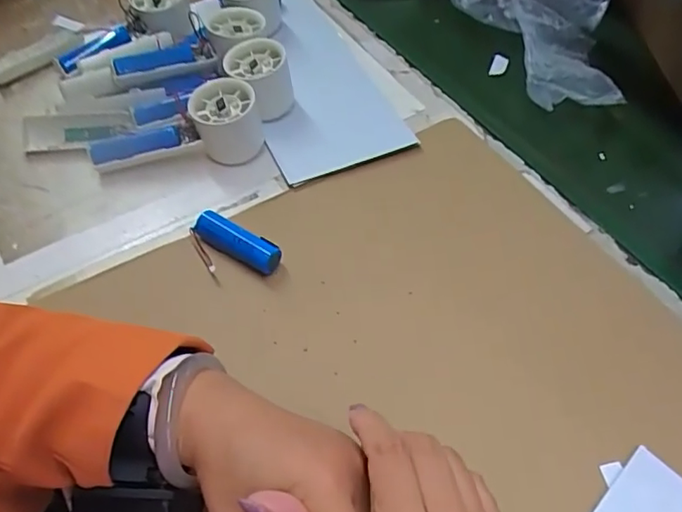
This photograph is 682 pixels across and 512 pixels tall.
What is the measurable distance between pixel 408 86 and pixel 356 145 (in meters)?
0.115

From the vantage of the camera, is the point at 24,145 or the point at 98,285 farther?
the point at 24,145

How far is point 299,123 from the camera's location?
535 mm

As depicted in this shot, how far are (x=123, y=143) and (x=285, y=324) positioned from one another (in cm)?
22.6

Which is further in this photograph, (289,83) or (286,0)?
(286,0)

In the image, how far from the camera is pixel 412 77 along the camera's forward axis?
57.9 centimetres

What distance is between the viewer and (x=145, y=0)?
55.8cm

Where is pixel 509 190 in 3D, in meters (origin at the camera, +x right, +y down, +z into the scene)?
(0.159, -0.061, 0.525)

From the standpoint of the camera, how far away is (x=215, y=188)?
47.9 centimetres

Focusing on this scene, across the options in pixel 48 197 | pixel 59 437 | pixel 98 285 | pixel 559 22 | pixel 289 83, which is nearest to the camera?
pixel 59 437

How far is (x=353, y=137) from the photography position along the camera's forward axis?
51.5cm

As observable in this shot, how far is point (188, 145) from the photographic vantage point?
0.480 metres

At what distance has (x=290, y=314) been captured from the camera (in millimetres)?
419

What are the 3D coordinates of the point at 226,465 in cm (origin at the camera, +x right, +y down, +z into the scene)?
(-5.4, 9.8, 26.1)

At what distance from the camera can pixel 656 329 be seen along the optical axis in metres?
0.457

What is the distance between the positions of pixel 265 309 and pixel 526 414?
0.306 metres

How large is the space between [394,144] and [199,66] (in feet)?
0.647

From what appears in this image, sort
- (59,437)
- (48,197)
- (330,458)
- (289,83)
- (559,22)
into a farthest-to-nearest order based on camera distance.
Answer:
(559,22), (289,83), (48,197), (59,437), (330,458)

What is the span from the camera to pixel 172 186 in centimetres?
47.2

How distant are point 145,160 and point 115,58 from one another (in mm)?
129

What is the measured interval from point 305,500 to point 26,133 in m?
0.429

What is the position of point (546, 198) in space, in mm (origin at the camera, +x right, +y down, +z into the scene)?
(186, -52, 503)

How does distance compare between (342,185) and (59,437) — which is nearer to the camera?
(59,437)
